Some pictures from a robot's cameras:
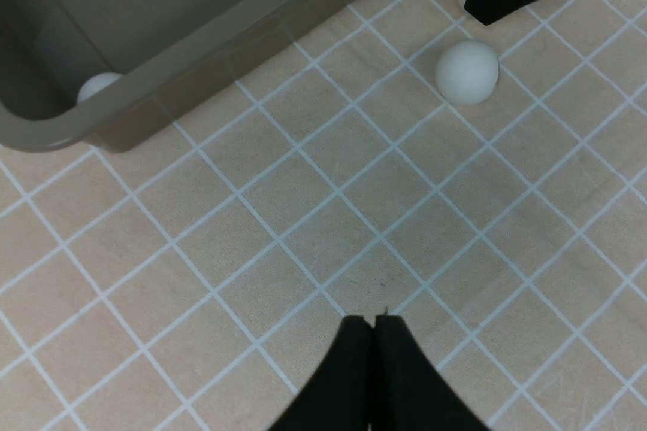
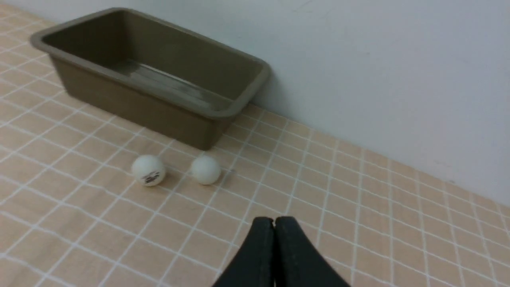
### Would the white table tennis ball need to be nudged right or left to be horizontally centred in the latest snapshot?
right

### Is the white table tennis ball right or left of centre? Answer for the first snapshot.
right

